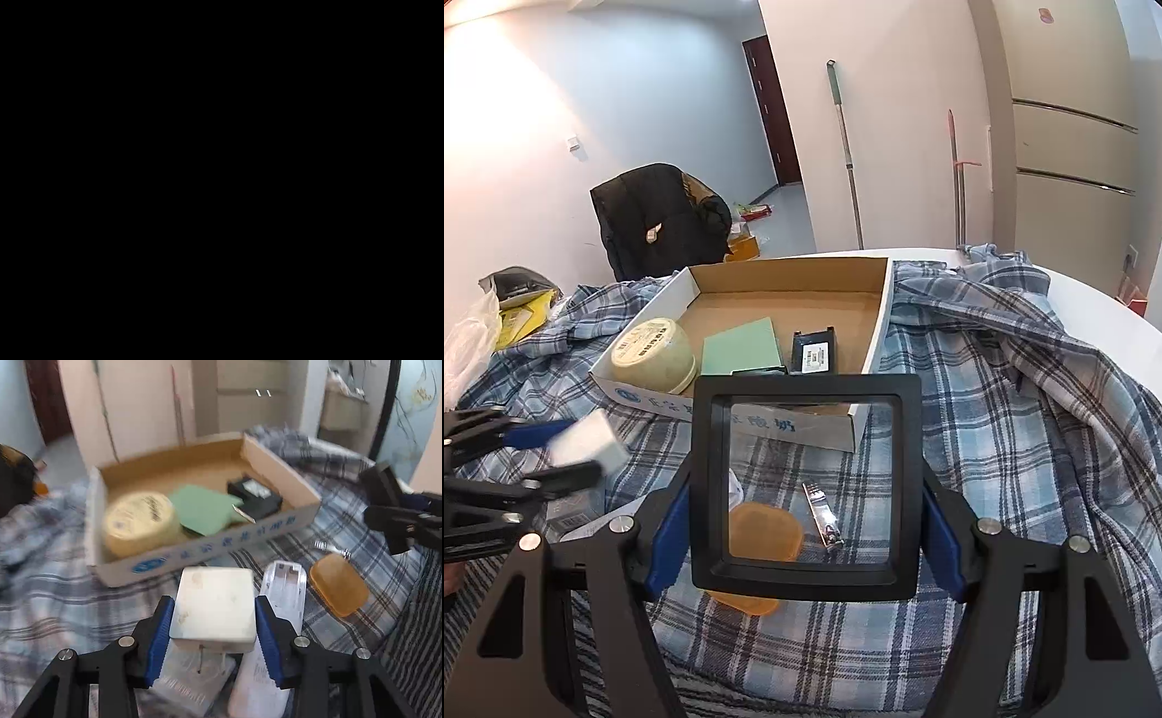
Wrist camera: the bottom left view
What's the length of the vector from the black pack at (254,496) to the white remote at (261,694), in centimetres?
20.7 centimetres
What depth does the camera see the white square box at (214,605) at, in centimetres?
11.4 centimetres
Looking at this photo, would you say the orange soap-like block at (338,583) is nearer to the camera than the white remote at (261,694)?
no
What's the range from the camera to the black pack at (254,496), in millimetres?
251 millimetres
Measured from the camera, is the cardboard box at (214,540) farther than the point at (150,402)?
no
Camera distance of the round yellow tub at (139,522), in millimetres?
174 millimetres
